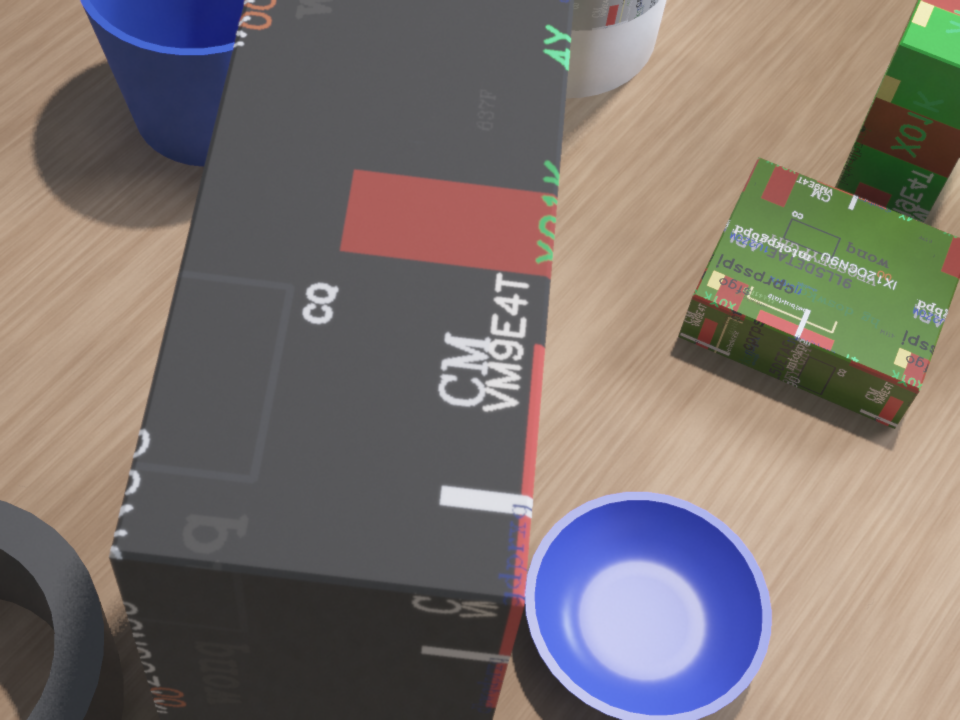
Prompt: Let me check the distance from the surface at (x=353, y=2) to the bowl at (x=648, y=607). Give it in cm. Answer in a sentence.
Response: I get 30 centimeters.

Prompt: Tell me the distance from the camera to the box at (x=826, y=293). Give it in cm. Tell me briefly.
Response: Roughly 55 centimeters.

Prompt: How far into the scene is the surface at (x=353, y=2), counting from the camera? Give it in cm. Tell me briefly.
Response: Estimated at 25 centimeters.

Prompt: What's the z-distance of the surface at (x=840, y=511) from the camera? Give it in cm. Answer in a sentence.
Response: I'd say 54 centimeters.

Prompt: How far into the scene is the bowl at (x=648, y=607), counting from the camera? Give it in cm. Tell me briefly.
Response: Roughly 51 centimeters.

